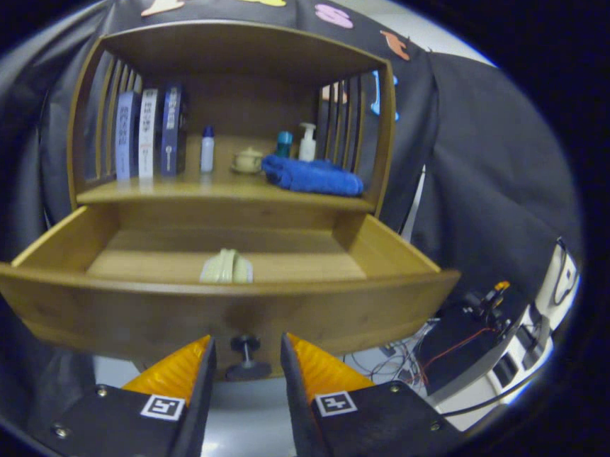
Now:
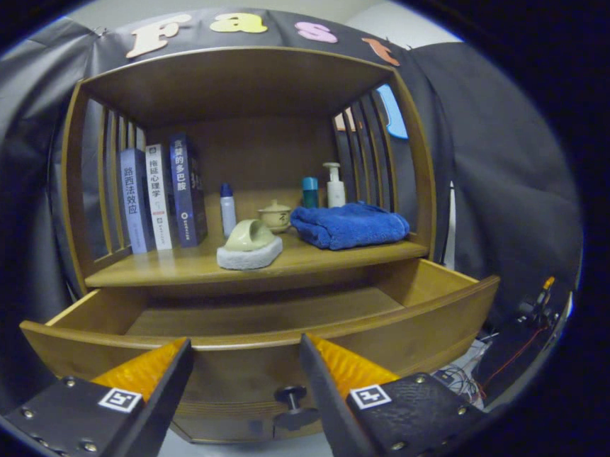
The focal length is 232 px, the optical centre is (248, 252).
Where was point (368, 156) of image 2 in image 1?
[342, 124]
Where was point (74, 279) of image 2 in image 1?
[52, 209]
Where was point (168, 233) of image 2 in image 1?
[151, 162]
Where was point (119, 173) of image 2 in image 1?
[116, 110]
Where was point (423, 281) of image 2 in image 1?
[368, 236]
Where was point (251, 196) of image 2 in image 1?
[230, 140]
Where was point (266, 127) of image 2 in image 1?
[257, 85]
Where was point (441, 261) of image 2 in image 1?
[398, 231]
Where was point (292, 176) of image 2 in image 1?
[270, 129]
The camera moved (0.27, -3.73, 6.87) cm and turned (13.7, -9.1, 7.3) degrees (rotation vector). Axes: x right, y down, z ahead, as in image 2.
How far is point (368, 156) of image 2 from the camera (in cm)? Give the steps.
Same point in image 1: (342, 124)
Lens distortion: too large to triangulate
Depth by eye: about 42.7 cm
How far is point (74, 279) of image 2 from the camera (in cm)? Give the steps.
Same point in image 1: (52, 209)
Lens distortion: too large to triangulate
Depth by eye: about 56.6 cm
